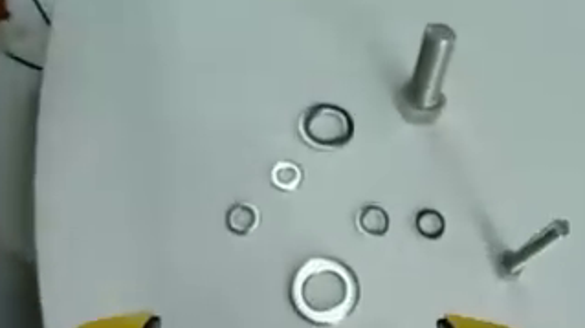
Teleop here, how wide is the large washer located at (323, 290) so I can set the jaws, in centimetres? Leave out the unit.
3.4
